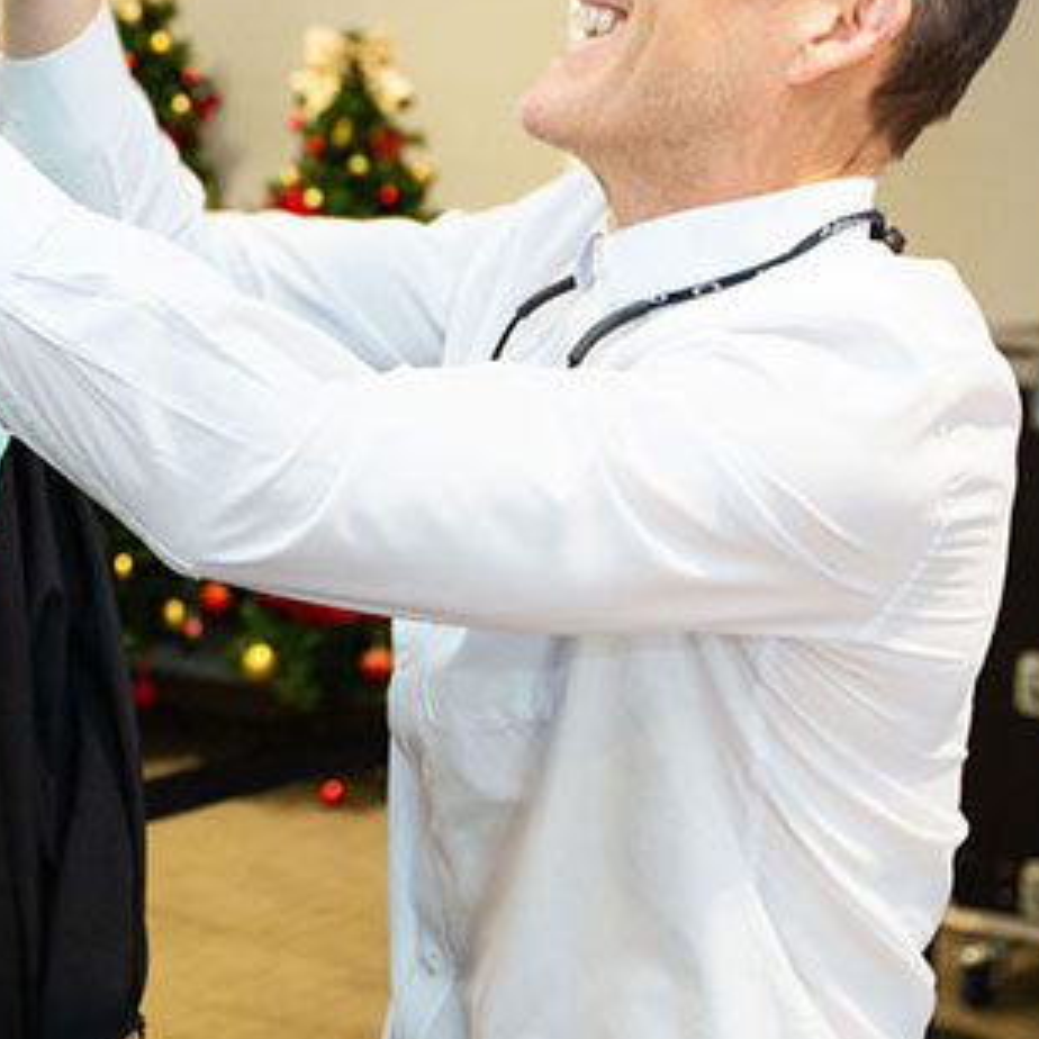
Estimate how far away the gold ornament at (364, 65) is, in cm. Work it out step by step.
Endpoints: (290, 81), (413, 82)
True size ≈ 36.5 cm
Apparent size = √((413 - 290)² + (82 - 81)²) = 123 px
Focal length ≈ 2600 px
Distance = focal length · true size / apparent size = 2600 · 36.5 / 123 = 771.5 cm
